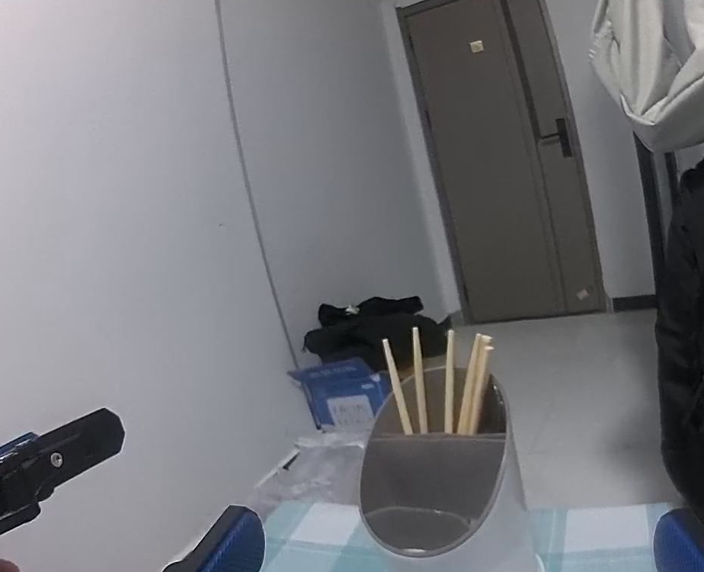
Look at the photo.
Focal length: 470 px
camera-nearest of the surface at 481,483 and the surface at 326,220	The surface at 481,483.
the surface at 339,18 farther than the surface at 181,79 by	2.8 ft.
farther from viewpoint the surface at 261,316 vs the surface at 105,94	The surface at 261,316.
the surface at 166,432 depth value	3.6 ft.
